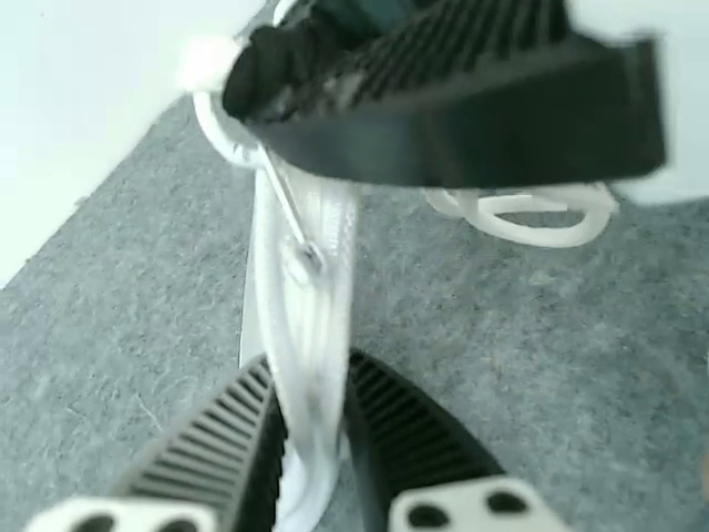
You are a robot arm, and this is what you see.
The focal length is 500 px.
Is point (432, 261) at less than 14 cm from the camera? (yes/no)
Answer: No.
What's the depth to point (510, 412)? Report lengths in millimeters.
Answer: 264 mm.
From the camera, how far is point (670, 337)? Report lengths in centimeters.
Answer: 25.8 cm.
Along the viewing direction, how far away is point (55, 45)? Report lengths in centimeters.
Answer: 47.4 cm.
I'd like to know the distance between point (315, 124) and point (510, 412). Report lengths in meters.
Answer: 0.232 m.
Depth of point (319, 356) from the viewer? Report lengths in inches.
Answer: 4.3 in.
